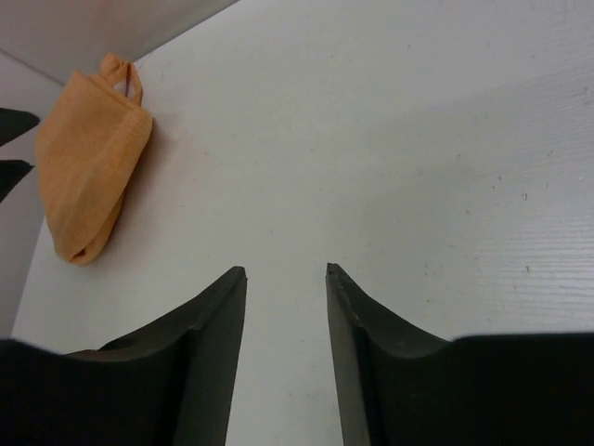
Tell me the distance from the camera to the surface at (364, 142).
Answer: 0.295 meters.
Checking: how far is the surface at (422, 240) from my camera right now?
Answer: 0.247 meters from the camera.
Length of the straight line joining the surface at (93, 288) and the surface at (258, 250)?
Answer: Somewhere around 0.282 meters.
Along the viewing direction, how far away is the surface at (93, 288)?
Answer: It's 0.476 meters away.
